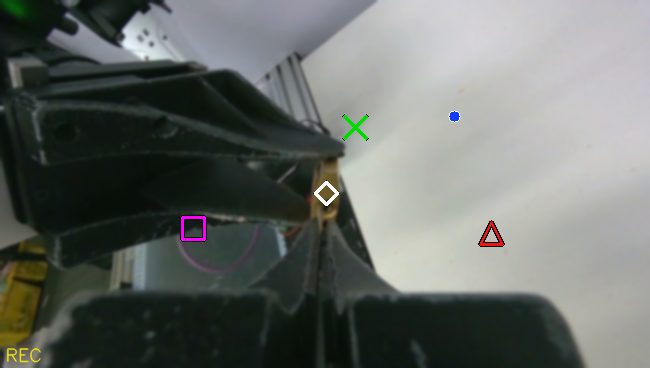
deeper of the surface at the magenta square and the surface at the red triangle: the surface at the red triangle
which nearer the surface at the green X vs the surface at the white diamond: the surface at the white diamond
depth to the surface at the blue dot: 470 mm
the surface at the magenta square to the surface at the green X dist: 418 mm
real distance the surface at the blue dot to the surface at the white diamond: 361 mm
